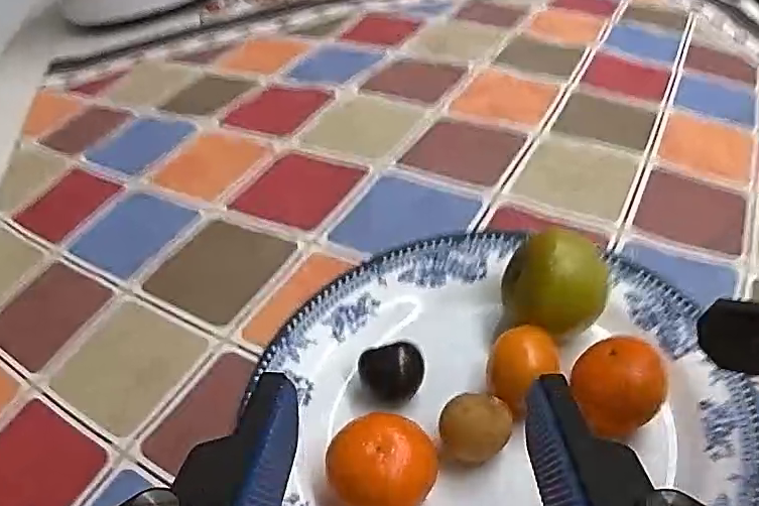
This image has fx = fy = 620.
- Determine which object is narrower in real life: the orange at (381, 464) or the brown round fruit at (477, 422).
= brown round fruit
- Can you confirm whether the green fruit at (555, 281) is wider than 8 cm? Yes or no?
= no
- Which horizontal direction in the frame leads the orange at (381, 464) to the green fruit at (555, 281)?
= right
- i want the brown round fruit at (477, 422) where the orange at (381, 464) is. how far left/right, up/down and forward/back in camera terms? Measure in centimeters. Use signs: + is right and down and forward.
= [-3, +1, -2]
- For reaching the orange at (381, 464), does the green fruit at (555, 281) go up or down in the picture?
= down
